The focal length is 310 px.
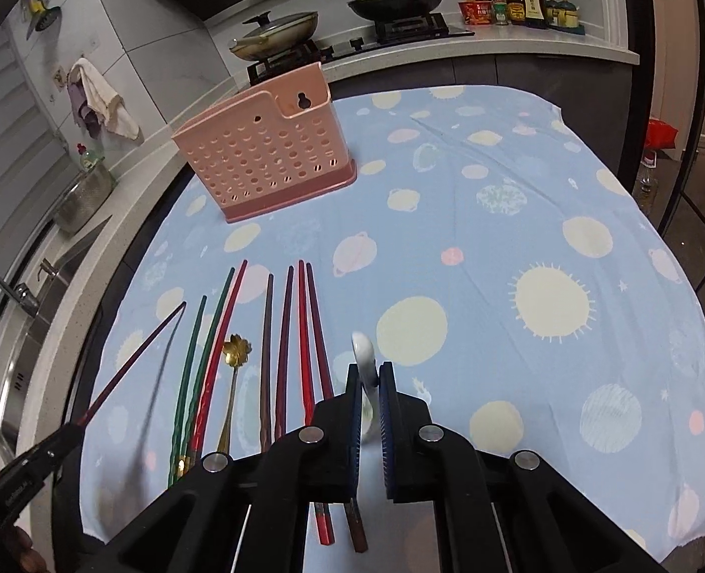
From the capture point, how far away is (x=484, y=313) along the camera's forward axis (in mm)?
204

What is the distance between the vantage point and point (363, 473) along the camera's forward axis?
164 mm

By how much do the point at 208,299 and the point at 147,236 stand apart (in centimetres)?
34.0

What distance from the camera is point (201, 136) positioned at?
286mm

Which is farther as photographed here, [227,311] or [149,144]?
[149,144]

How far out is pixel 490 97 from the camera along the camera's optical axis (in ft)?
1.361

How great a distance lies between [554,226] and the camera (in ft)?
0.750

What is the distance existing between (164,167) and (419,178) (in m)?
0.559

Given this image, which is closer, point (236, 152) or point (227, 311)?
point (227, 311)

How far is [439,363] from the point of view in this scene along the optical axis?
193 mm

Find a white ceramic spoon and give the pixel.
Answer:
[362,356]

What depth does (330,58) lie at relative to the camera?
71.2cm

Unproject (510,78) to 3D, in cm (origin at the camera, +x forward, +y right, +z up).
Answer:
(61.3, 41.3, 56.9)

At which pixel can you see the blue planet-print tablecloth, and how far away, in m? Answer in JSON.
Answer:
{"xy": [519, 202], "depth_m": 0.257}

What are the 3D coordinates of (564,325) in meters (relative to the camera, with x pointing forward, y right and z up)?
(0.177, 0.146, -0.026)

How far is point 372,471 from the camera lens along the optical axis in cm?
16.3

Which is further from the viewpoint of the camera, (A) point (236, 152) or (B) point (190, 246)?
(B) point (190, 246)

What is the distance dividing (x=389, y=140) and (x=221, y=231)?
0.258 m

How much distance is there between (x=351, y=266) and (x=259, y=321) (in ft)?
0.309
